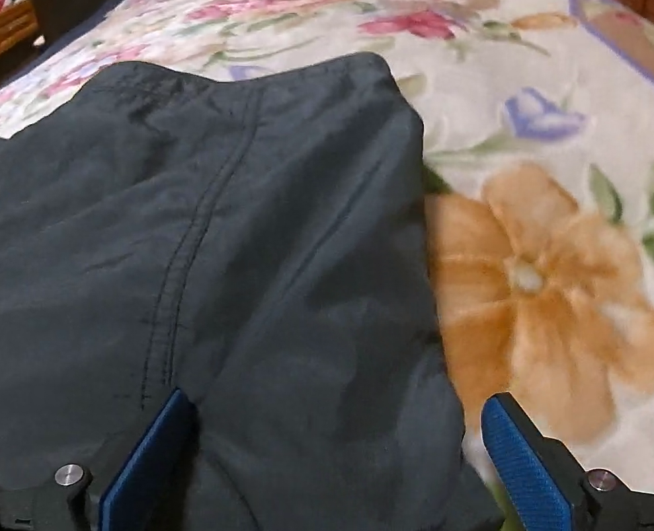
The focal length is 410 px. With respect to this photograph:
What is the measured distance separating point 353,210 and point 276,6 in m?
0.690

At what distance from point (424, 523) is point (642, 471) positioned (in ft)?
0.284

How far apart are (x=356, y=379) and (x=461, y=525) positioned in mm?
55

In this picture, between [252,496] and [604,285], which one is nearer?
[252,496]

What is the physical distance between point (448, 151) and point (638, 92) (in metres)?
0.227

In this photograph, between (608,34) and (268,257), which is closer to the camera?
(268,257)

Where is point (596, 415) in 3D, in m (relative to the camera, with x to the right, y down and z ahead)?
(0.098, 0.054, 0.117)

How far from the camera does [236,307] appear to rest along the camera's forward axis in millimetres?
141

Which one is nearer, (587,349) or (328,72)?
(587,349)

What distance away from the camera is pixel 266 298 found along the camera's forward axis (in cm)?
14.4

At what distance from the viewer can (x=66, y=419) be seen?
116 mm

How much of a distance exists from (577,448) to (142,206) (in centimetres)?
20.4

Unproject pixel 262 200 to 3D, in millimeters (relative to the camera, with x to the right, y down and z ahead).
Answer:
(-26, -27, 164)

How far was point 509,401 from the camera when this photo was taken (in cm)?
10.4

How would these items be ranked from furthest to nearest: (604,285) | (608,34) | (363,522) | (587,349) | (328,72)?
(608,34) → (328,72) → (604,285) → (587,349) → (363,522)

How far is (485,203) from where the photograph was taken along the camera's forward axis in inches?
7.76

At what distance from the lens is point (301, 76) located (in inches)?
9.42

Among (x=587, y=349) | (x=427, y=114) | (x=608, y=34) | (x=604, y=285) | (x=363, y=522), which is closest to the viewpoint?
(x=363, y=522)

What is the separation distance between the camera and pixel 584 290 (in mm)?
157

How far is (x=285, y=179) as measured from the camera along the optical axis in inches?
6.67

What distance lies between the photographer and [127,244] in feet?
0.526

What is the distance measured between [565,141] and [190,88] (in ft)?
0.839

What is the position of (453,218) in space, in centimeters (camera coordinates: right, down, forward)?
(6.1, -2.3, 19.0)
